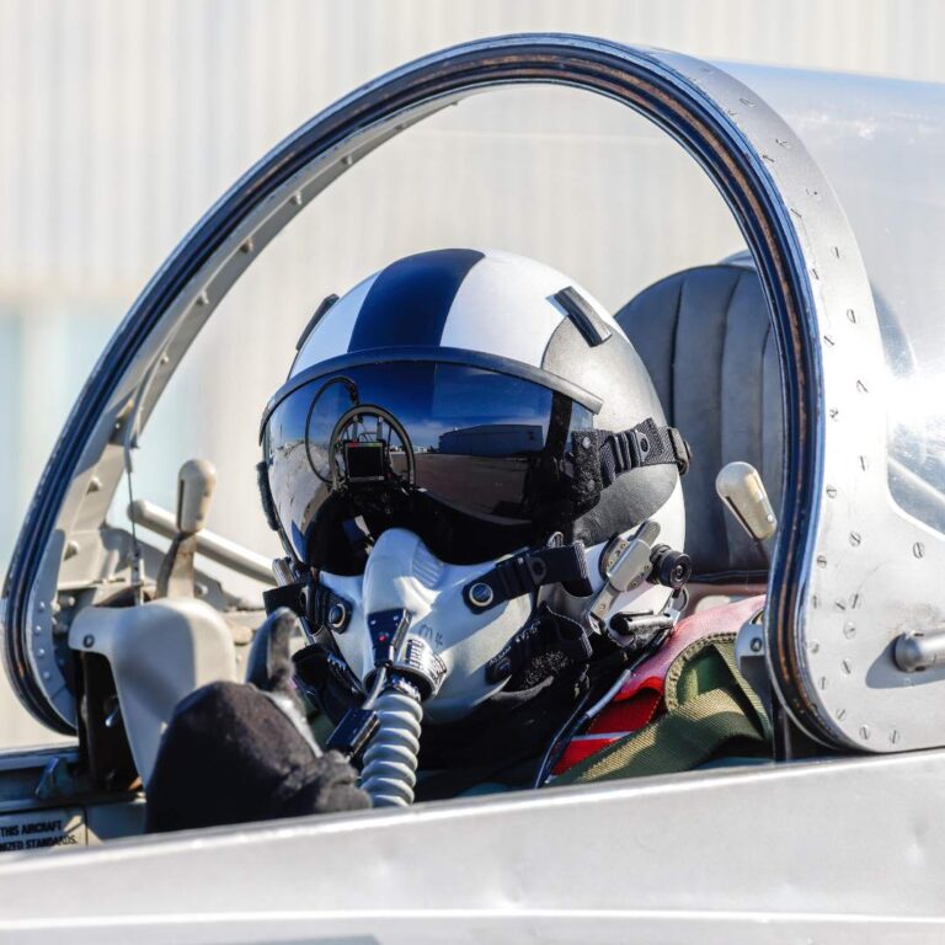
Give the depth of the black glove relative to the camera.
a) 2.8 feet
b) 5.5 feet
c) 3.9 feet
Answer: c) 3.9 feet
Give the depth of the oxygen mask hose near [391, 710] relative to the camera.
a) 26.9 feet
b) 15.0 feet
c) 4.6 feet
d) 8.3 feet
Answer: c) 4.6 feet
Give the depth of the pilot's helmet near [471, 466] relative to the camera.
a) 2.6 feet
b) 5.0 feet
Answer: b) 5.0 feet
